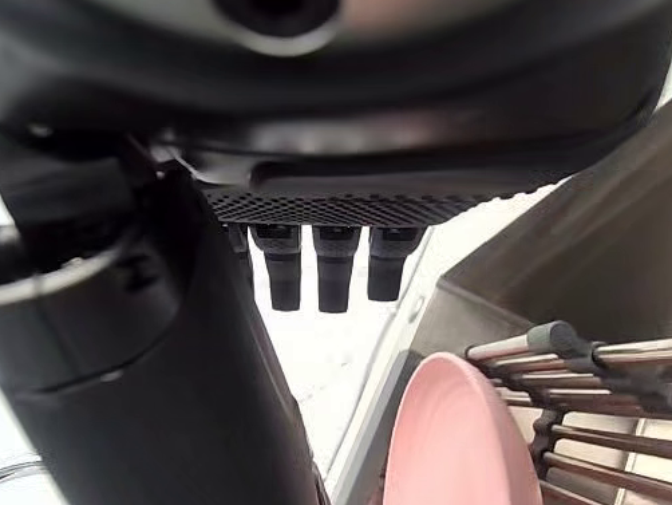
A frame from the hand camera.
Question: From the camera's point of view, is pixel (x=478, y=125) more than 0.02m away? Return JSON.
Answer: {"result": true}

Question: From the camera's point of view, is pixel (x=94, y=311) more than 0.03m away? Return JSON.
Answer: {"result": true}

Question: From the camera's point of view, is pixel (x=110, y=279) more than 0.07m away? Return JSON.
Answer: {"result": false}

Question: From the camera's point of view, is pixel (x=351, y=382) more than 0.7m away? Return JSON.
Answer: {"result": false}

